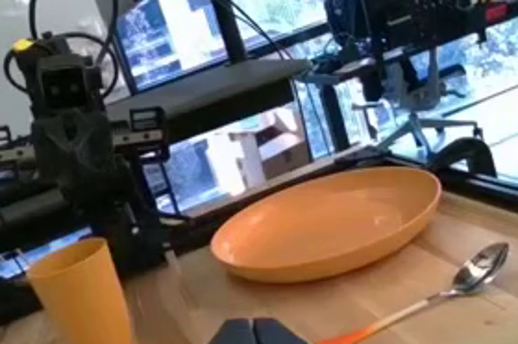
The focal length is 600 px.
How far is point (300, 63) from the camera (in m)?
1.100
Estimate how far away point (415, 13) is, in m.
2.299
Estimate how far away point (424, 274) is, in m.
0.520
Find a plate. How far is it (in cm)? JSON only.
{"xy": [328, 221], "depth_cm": 70.1}
